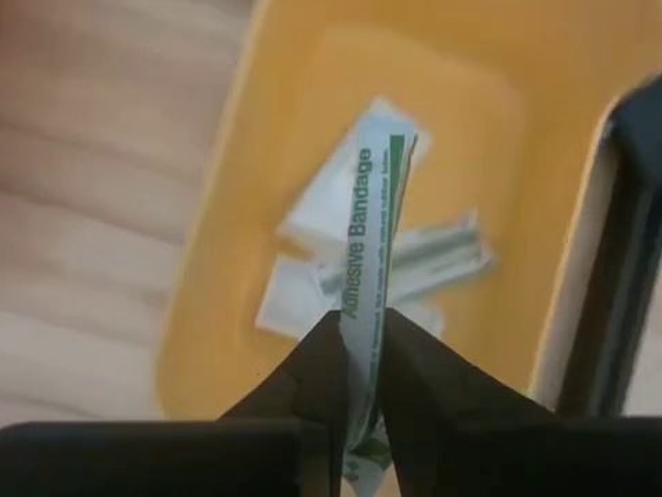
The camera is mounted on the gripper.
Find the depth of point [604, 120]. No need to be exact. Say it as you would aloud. Nineteen centimetres.
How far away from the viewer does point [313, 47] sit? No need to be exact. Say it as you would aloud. Twenty-one centimetres.
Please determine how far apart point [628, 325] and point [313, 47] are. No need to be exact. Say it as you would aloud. Twenty centimetres.
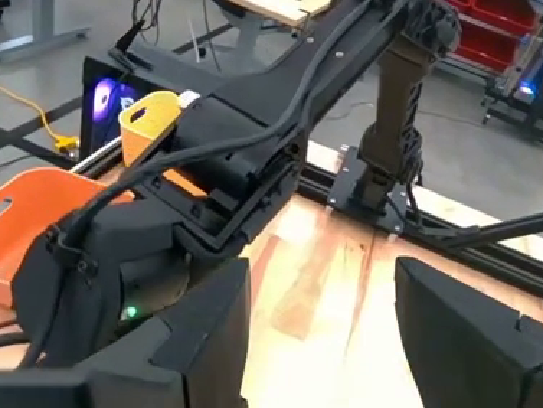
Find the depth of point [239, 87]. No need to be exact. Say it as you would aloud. Twenty-nine centimetres.
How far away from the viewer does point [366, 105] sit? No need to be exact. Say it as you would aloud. Three hundred thirty-seven centimetres.
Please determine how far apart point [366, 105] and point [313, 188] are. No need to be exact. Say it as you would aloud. Two hundred seventy-eight centimetres.
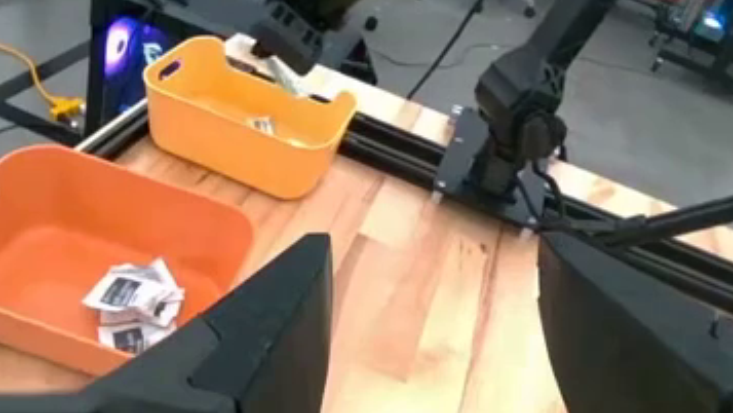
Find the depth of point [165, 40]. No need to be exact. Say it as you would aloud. One hundred thirty-one centimetres.
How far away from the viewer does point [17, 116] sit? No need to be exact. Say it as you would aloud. One hundred ninety-seven centimetres.
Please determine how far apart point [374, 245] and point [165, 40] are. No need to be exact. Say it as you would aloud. Eighty-six centimetres.
